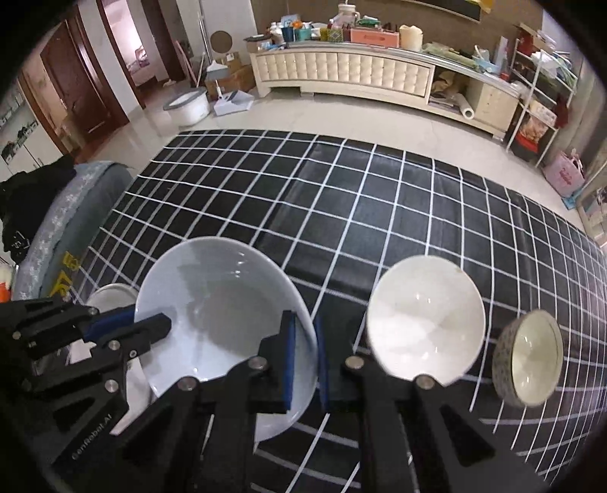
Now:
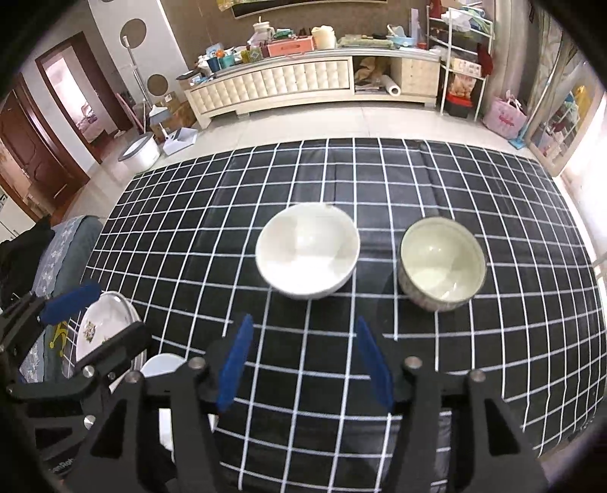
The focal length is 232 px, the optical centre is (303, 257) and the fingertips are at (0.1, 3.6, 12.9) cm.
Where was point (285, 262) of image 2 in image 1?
[386, 320]
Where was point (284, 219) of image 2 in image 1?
[406, 270]
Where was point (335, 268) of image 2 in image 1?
[436, 339]
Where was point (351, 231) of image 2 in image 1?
[476, 309]
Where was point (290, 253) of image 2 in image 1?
[392, 307]
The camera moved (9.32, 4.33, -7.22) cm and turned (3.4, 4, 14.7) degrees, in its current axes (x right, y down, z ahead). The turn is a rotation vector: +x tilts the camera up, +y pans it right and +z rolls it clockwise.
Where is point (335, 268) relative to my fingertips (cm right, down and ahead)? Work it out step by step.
Same point in image 1: (436, 339)
Lens distortion: too large to triangulate
Estimated depth: about 26.0 cm
Right of the camera = (x - centre x) * depth / focal length = (335 - 303) * 26.0 / 232 = 3.6 cm
Down from the camera = (y - centre y) * depth / focal length = (268 - 257) * 26.0 / 232 = 1.2 cm
From the fingertips = (right, down, depth) - fingertips = (3.6, 1.2, 26.0) - (0.1, 3.6, 12.9) = (3.5, -2.4, 13.1) cm
Between the fingers? no
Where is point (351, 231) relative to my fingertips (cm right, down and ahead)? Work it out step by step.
Same point in image 1: (476, 309)
Lens distortion: too large to triangulate
Estimated depth: about 23.1 cm
Right of the camera = (x - centre x) * depth / focal length = (351 - 303) * 23.1 / 232 = 4.8 cm
Down from the camera = (y - centre y) * depth / focal length = (231 - 257) * 23.1 / 232 = -2.6 cm
From the fingertips = (right, down, depth) - fingertips = (4.8, -2.6, 23.1) - (0.1, 3.6, 12.9) = (4.7, -6.2, 10.2) cm
Between the fingers? no
